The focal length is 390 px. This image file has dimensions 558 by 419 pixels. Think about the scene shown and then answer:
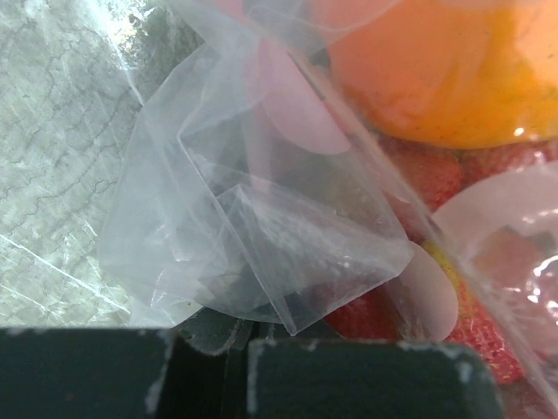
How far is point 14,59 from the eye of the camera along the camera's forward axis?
109 mm

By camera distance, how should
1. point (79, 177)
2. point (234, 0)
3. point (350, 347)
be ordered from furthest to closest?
point (79, 177), point (234, 0), point (350, 347)

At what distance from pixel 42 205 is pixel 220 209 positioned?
0.062m

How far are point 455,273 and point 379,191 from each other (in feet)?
0.114

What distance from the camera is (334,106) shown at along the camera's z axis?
120mm

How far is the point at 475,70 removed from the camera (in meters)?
0.112

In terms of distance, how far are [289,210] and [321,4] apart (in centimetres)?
6.0

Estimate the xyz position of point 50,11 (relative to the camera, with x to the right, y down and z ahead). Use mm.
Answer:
(-60, -52, 103)

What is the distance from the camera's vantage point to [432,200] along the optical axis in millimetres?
124

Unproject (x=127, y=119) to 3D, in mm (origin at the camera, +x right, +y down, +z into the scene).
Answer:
(-46, -27, 119)

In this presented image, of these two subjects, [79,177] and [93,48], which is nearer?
[93,48]

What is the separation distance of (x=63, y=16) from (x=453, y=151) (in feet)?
0.390

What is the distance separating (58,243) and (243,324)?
9.6 centimetres

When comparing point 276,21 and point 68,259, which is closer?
point 276,21

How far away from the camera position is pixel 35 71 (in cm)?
11.0

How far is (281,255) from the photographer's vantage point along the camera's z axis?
122 millimetres

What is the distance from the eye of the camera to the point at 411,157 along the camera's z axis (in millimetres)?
125

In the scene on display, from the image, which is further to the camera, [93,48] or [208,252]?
[208,252]

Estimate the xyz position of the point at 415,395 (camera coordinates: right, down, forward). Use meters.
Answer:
(0.011, 0.015, 0.030)

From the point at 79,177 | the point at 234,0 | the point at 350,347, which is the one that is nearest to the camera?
the point at 350,347

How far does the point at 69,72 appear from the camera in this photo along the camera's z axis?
111 mm

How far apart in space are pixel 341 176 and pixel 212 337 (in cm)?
7.2

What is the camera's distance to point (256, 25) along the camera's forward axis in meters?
0.108
